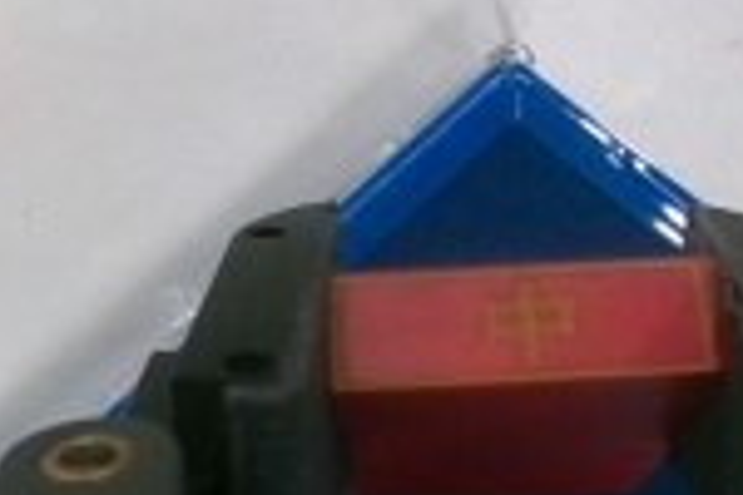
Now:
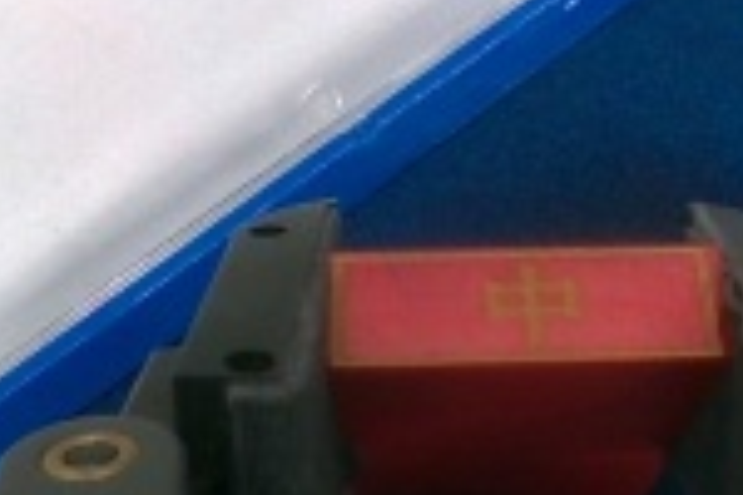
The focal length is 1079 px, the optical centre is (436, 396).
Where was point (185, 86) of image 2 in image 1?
[61, 281]
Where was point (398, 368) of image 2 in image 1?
moved
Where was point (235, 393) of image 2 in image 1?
on the gripper
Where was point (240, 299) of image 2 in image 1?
on the gripper
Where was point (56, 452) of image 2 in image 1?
on the gripper
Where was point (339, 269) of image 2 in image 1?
on the gripper
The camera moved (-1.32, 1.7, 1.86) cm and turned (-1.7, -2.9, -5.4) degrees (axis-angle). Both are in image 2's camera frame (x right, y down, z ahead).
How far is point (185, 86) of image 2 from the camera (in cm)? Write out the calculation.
In image 1: (61, 281)
Lens distortion: small
Without the rotation = (61, 281) rotated by (1.7, 2.9, 5.4) degrees = (133, 219)
Shift in y = 219 - 86 = 133 px
Pixels from centre = 219 - 396 = -177 px
Depth = (focal length * move down - pixels from centre * move ahead) / shift = (1079 * 1.7 - (-177) * 1.86) / 133 = (1834.3 - (-329.22)) / 133 = 2163.52 / 133 = 16.3 cm
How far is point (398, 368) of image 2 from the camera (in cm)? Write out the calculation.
In image 1: it moved, so can't triangulate
Depth ≈ 9.3 cm
